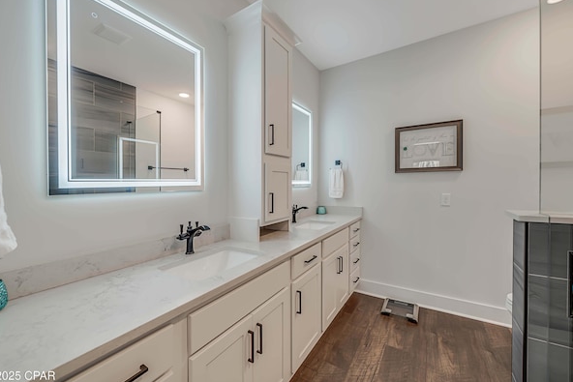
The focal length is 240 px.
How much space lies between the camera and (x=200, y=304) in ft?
2.90

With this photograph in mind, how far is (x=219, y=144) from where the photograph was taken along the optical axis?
5.62 ft

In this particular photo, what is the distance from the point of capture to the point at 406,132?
2409 millimetres

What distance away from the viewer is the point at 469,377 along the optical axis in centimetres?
151

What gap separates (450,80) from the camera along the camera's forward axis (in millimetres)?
2206

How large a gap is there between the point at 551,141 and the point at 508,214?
0.52m

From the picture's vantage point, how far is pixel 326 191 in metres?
3.00

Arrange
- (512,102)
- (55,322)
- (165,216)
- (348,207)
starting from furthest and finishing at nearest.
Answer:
(348,207) > (512,102) > (165,216) > (55,322)

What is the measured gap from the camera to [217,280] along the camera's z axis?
98 cm

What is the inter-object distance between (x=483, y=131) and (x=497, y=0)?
3.35 ft

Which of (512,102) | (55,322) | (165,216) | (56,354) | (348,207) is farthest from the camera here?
(348,207)

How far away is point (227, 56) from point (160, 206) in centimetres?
120

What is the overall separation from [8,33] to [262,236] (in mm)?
1547

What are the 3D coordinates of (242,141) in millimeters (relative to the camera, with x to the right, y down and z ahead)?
(-313, -356, 1703)

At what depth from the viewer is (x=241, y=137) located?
1706 mm

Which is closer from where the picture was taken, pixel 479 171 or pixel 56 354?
pixel 56 354

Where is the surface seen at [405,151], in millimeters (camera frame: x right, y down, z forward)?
(1251, -418, 2418)

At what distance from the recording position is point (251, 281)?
1107 mm

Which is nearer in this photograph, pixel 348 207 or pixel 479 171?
pixel 479 171

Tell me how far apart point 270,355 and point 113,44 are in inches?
69.9

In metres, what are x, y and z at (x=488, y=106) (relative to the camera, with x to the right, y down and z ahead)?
(1.83, -0.76, 2.05)

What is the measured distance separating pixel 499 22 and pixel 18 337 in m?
3.45
